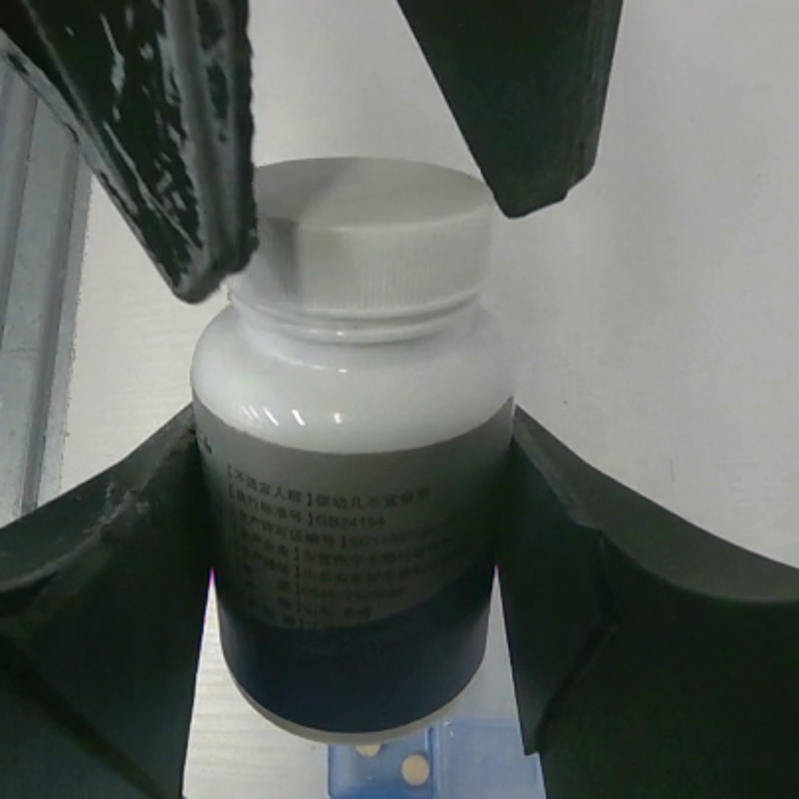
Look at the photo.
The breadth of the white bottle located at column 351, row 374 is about 0.045 metres.
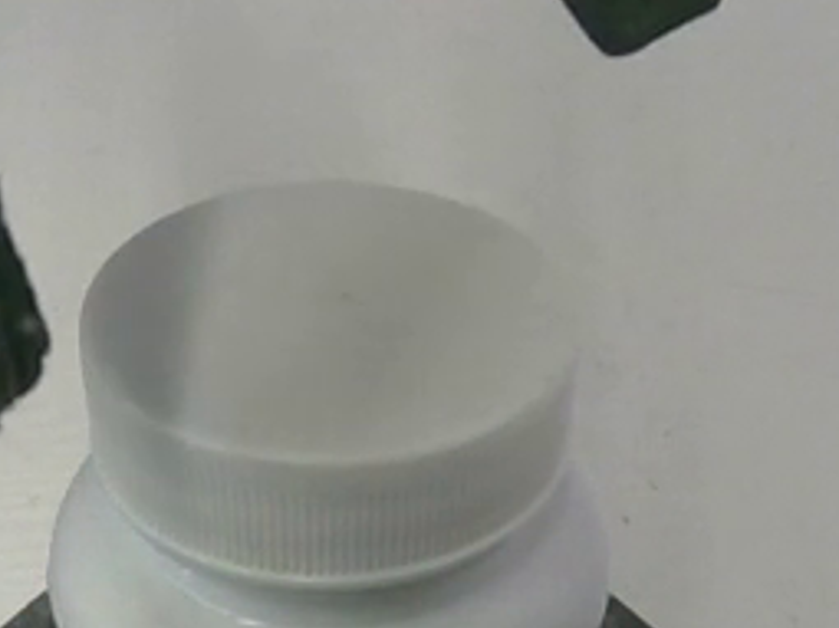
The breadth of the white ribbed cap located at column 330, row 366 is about 0.036 metres.
